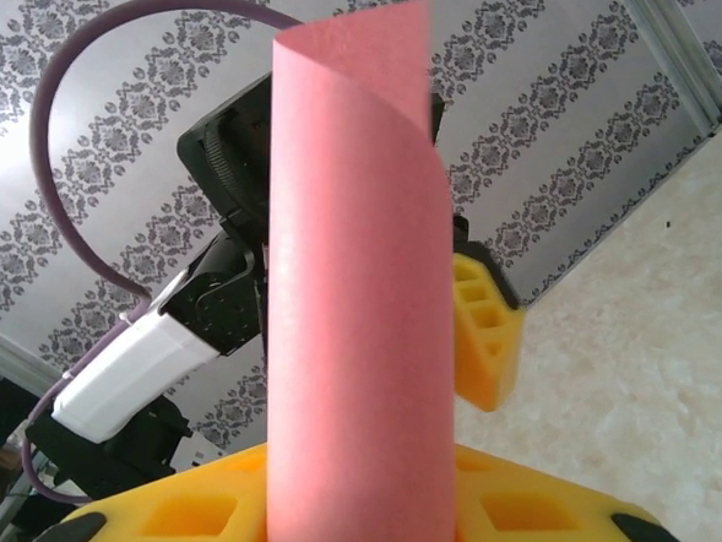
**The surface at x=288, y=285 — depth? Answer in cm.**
Approx. 6.2 cm

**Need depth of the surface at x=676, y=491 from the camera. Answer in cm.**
Approx. 43.7 cm

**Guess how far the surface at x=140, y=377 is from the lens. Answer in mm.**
Approx. 359 mm

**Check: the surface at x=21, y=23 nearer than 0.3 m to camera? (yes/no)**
No

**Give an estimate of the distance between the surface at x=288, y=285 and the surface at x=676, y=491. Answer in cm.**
Approx. 52.1 cm

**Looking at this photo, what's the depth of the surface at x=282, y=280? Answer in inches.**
Approx. 2.5 in

